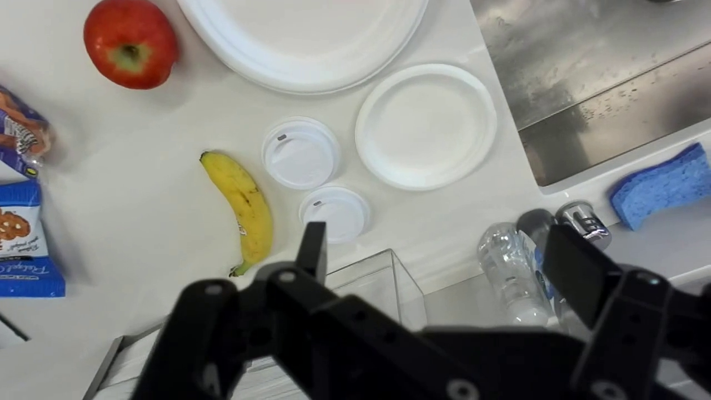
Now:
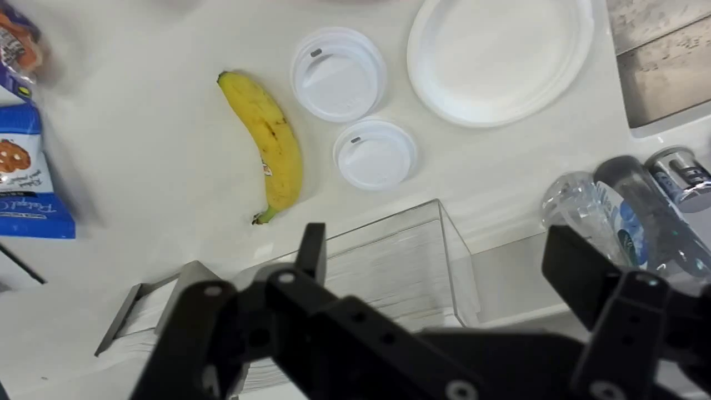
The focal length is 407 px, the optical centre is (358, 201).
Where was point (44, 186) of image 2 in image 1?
[40, 250]
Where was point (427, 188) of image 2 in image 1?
[380, 240]
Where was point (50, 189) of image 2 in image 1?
[45, 252]
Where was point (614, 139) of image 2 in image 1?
[528, 196]
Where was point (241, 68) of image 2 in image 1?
[220, 148]
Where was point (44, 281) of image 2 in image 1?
[28, 338]
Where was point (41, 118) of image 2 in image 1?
[42, 191]
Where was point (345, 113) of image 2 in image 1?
[307, 182]
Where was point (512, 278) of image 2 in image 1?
[458, 314]
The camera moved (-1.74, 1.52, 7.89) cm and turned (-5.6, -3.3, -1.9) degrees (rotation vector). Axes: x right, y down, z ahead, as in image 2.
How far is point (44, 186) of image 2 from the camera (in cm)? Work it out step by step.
In image 1: (40, 250)
Lens distortion: small
With the camera's turn undone = (40, 250) rotated by (5.6, 3.3, 1.9) degrees = (77, 199)
Parallax in x = 77 - 44 = 33 px
Pixels from centre = 77 - 358 = -281 px
Depth = (focal length · move right - pixels from centre · move ahead) / parallax = (407 · (-1.74) - (-281) · 7.89) / 33 = (-708.18 - (-2217.09)) / 33 = 1508.91 / 33 = 45.7 cm
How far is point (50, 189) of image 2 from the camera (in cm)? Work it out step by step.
In image 1: (45, 252)
Lens distortion: small
With the camera's turn undone = (45, 252) rotated by (5.6, 3.3, 1.9) degrees = (82, 201)
Parallax in x = 82 - 50 = 32 px
Pixels from centre = 82 - 358 = -276 px
Depth = (focal length · move right - pixels from centre · move ahead) / parallax = (407 · (-1.74) - (-276) · 7.89) / 32 = (-708.18 - (-2177.64)) / 32 = 1469.46 / 32 = 45.9 cm
